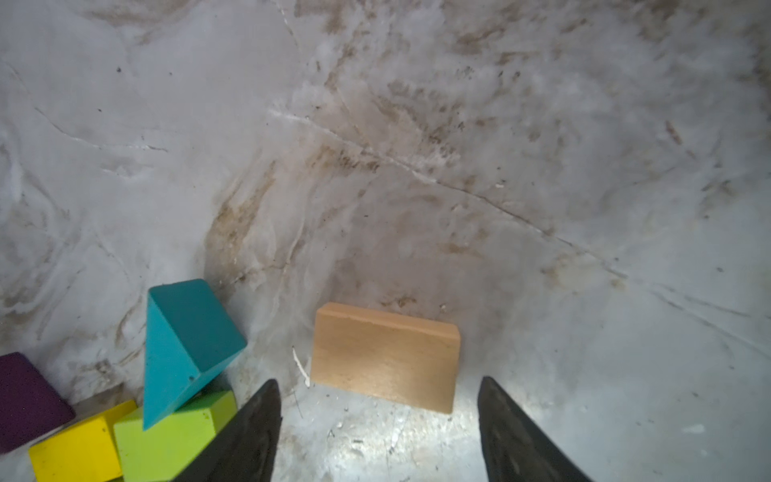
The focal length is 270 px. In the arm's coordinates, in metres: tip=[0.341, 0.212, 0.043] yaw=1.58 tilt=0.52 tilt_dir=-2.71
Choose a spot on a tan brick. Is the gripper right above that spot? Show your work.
Tan brick: pixel (386, 358)
Going straight down, the gripper lands at: (389, 376)
Error right in the image ≈ -0.001 m
Error up in the image ≈ 0.007 m
Image right, in the arm's axes = (cos(yaw), sin(yaw)) = (cos(1.58), sin(1.58)) = (-0.009, 1.000)
Image up, in the arm's axes = (-sin(yaw), cos(yaw)) = (-1.000, -0.009)
Move = error right · image right + error up · image up = -0.001 · (-0.009, 1.000) + 0.007 · (-1.000, -0.009) = (-0.007, -0.001) m
Target = tip + move = (0.341, 0.212) + (-0.007, -0.001) = (0.334, 0.211) m
Distance to move = √((-0.007)² + (-0.001)²) = 0.007 m
Lined up (within 0.02 m)? 0.007 < 0.02, so yes
